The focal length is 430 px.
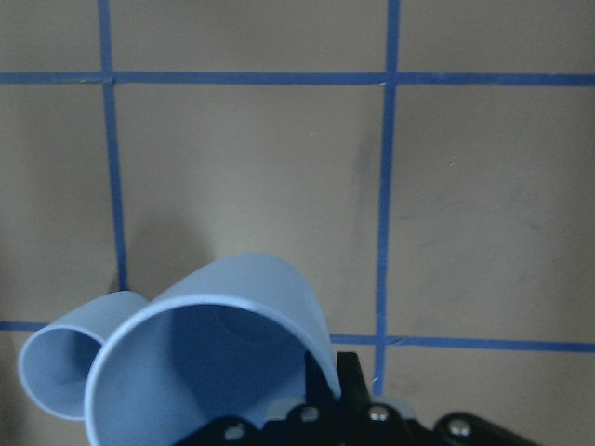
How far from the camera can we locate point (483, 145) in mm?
360

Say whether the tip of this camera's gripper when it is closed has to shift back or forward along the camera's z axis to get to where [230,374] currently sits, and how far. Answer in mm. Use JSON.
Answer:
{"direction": "forward", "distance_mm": 37}

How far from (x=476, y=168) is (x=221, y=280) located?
285 millimetres

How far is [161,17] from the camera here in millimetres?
357

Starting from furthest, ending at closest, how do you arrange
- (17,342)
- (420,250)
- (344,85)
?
(17,342) → (420,250) → (344,85)

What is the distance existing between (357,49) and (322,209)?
0.443 ft

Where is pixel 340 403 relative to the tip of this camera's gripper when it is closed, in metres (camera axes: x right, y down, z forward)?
(0.000, -0.006, -0.037)

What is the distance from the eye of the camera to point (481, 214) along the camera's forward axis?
37.2cm

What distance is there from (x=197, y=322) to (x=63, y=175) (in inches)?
10.56

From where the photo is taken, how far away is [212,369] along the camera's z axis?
0.194 meters

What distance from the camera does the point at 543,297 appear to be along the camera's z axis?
0.384 meters

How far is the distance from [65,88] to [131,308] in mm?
199

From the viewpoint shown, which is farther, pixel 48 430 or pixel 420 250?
pixel 48 430

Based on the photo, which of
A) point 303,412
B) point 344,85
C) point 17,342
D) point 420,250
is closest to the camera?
point 303,412

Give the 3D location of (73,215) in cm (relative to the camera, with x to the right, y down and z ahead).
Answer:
(-20.7, -0.7, 39.7)

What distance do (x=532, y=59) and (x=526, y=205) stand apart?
0.389 ft

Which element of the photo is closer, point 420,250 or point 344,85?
point 344,85

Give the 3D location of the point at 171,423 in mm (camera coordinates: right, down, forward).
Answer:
(-47, 73, 158)

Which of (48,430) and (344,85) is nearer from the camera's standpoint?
(344,85)

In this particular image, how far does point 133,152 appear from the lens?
1.252 feet

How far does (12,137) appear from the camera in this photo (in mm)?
386

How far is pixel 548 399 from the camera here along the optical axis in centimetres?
40.5

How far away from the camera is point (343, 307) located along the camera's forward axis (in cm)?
39.8

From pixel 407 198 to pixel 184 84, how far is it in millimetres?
214

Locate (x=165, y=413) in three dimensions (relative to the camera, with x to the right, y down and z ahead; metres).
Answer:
(-0.049, 0.070, 0.159)

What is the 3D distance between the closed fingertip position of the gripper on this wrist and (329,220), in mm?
230

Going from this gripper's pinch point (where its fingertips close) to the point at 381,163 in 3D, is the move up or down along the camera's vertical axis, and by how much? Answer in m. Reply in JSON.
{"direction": "up", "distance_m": 0.108}
